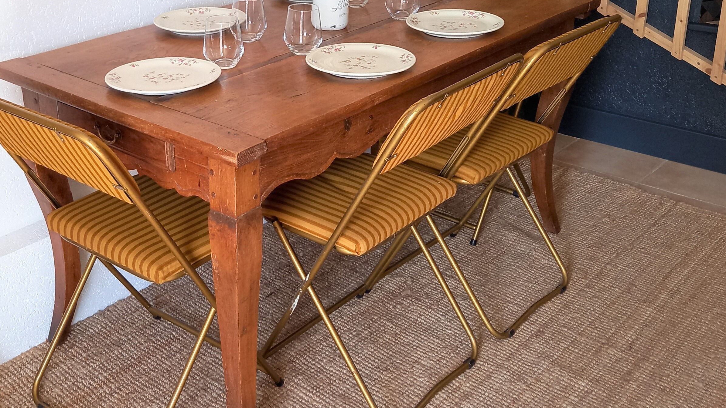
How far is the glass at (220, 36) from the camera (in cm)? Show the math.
Endpoints: (223, 13), (223, 69)
Real size ≈ 12.7 cm
Size in the image = 69 − 13 = 56 px
Focal length ≈ 880 px
Depth = focal length × real size / size in the image = 880 × 12.7 / 56 = 199.6 cm
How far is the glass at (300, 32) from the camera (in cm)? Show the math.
Endpoints: (302, 4), (302, 55)
Real size ≈ 12.1 cm
Size in the image = 55 − 4 = 51 px
Depth = focal length × real size / size in the image = 880 × 12.1 / 51 = 208.8 cm
